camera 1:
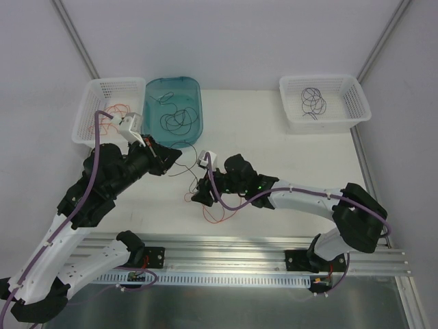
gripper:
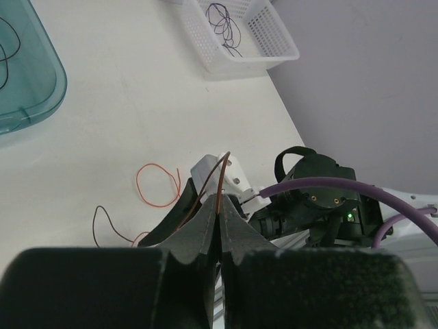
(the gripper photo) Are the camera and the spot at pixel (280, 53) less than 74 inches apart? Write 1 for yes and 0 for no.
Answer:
1
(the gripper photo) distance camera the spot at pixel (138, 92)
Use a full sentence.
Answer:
The range from the camera to the spot at pixel (138, 92) is 22.6 inches.
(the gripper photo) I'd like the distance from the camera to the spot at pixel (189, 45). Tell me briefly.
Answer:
The spot at pixel (189, 45) sits 28.5 inches from the camera.
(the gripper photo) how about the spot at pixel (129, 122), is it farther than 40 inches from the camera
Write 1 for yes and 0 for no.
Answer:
0
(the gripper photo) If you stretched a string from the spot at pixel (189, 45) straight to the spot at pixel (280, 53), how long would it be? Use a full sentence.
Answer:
A straight line from the spot at pixel (189, 45) to the spot at pixel (280, 53) would be 12.3 inches long.
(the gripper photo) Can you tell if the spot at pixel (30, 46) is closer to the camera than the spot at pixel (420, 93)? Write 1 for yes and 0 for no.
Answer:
1
